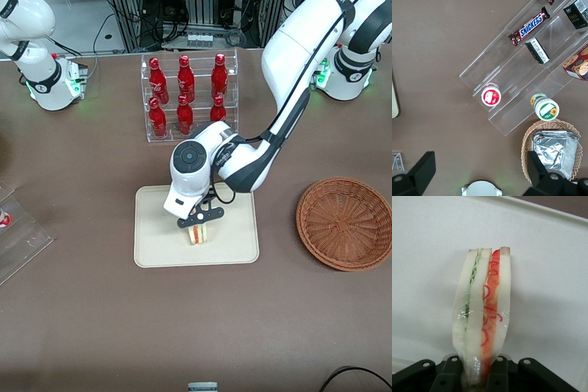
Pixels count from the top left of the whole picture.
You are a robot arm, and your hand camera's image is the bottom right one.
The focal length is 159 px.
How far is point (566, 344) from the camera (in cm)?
23.3
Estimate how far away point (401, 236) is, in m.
0.199
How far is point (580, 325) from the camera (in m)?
0.227
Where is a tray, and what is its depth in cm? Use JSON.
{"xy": [408, 270], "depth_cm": 20.8}
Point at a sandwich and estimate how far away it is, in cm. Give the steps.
Position in the image: (482, 314)
Edges: (452, 315), (508, 318)
Span in pixels = √((508 − 452)² + (318 − 315)²) = 56 px
Actual span ≈ 4.3 cm
Distance from the camera = focal length × actual span / span in pixels = 159 × 4.3 / 56 = 12.2 cm
